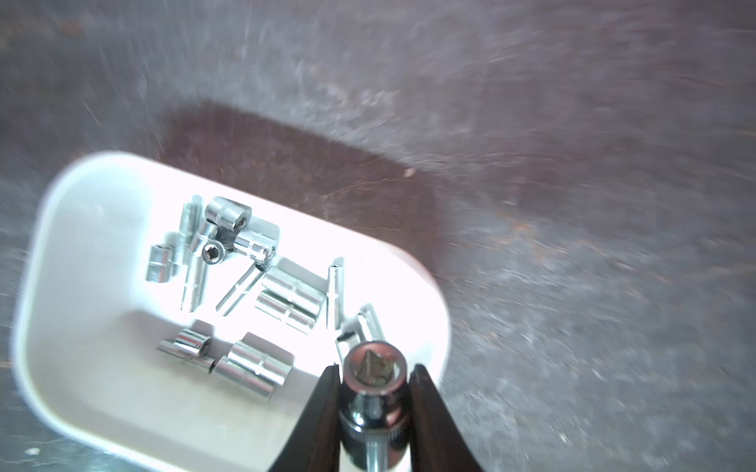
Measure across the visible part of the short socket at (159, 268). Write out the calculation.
Physical span ≈ 3.0 cm
Edges: (157, 283), (164, 245)
Span in pixels = √((164 − 157)² + (283 − 245)²) = 39 px
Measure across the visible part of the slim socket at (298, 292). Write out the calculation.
Physical span ≈ 4.8 cm
Edges: (265, 275), (321, 305)
Span in pixels = √((321 − 265)² + (305 − 275)²) = 64 px
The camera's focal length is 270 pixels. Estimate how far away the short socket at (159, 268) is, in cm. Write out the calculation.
Distance = focal length × physical span / span in pixels = 270 × 3.0 / 39 = 20.8 cm
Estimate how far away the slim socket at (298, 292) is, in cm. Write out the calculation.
Distance = focal length × physical span / span in pixels = 270 × 4.8 / 64 = 20.2 cm
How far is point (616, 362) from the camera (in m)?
0.21
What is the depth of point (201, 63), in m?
0.21
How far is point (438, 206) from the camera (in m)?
0.21
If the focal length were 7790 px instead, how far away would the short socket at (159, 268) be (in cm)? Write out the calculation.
Distance = focal length × physical span / span in pixels = 7790 × 3.0 / 39 = 599.2 cm
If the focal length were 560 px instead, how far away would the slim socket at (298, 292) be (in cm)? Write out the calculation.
Distance = focal length × physical span / span in pixels = 560 × 4.8 / 64 = 42.0 cm
